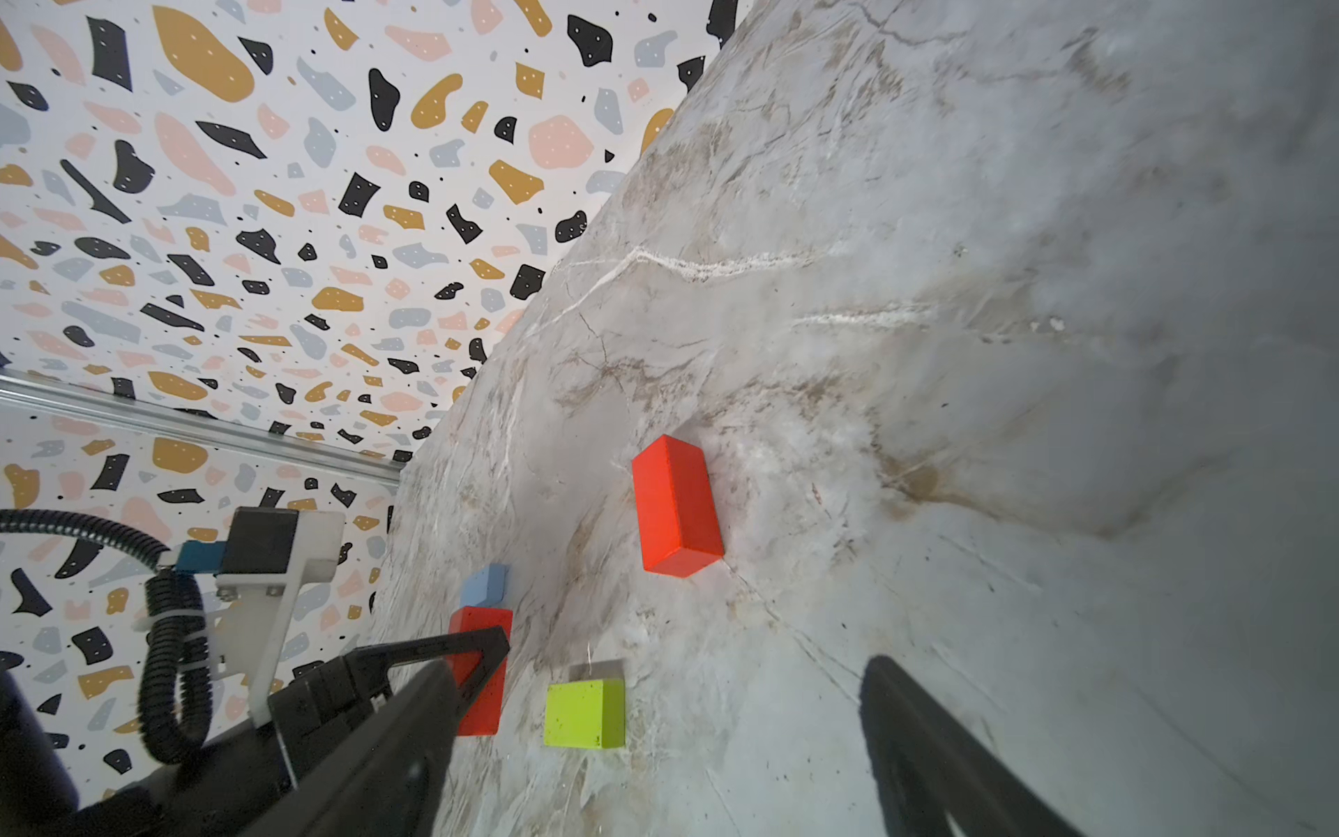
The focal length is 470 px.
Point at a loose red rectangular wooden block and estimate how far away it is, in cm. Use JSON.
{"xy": [677, 508], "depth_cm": 22.6}
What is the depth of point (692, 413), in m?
0.283
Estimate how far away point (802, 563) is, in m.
0.198
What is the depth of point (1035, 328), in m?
0.158
